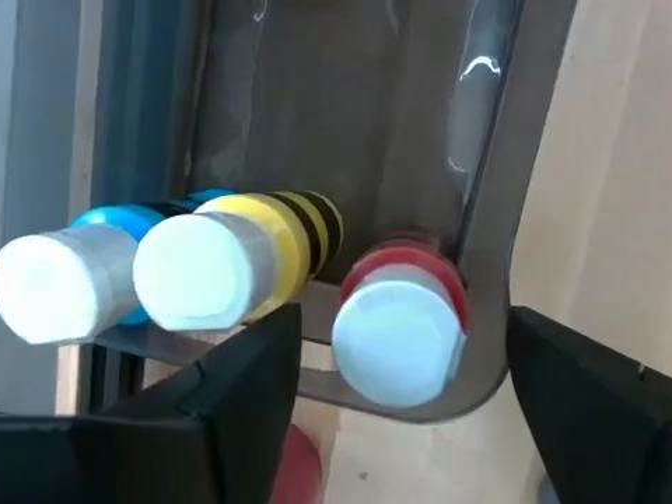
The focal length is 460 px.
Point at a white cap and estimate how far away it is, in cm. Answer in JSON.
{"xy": [62, 291], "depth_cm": 10.7}
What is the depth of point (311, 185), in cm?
19.5
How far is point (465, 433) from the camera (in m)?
0.205
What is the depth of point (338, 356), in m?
0.096
